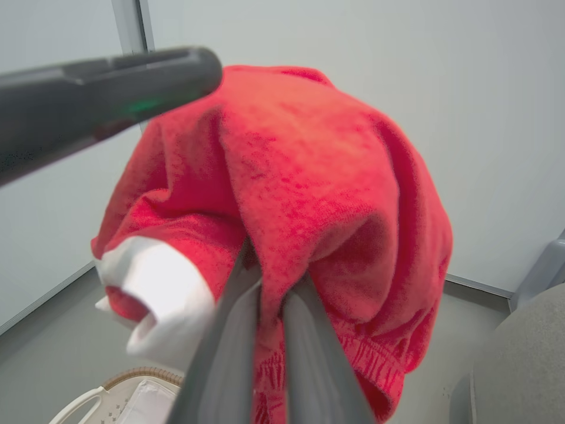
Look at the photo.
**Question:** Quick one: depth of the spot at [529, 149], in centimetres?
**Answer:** 52.4

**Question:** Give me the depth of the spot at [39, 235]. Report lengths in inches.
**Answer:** 21.2

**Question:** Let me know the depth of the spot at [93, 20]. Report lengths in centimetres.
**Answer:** 52.3

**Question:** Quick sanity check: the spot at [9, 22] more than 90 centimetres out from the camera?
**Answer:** No

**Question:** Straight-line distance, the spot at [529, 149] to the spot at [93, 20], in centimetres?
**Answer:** 84.1

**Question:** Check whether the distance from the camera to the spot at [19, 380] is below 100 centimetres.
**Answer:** Yes

